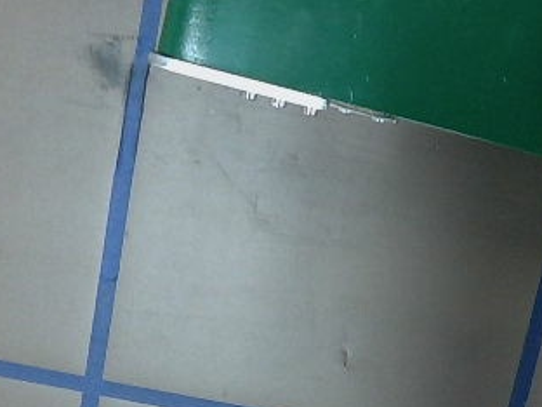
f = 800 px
camera-to-spot at <534, 228> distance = 43.2 cm
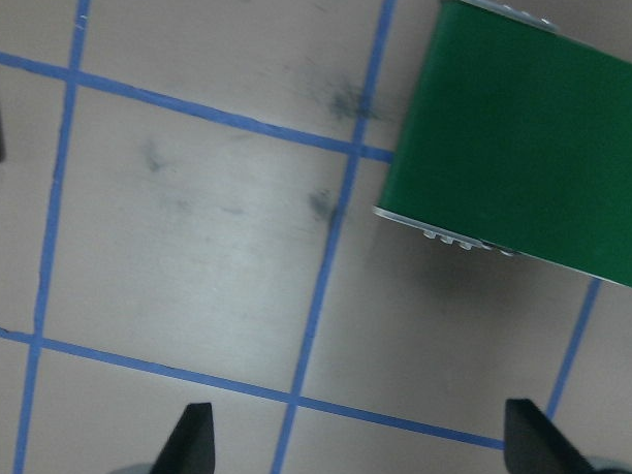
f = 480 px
camera-to-spot at <3, 198> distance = 41.6 cm
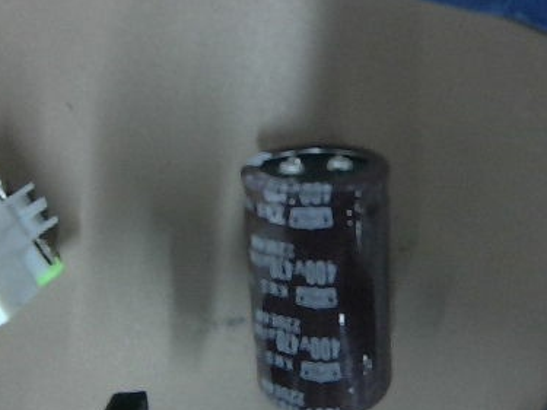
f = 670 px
camera-to-spot at <67, 205> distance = 16.6 cm
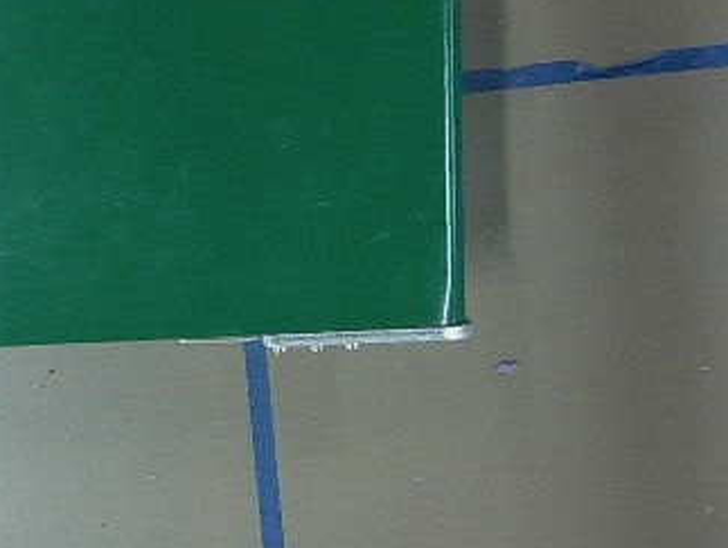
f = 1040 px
camera-to-spot at <456, 404> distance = 49.5 cm
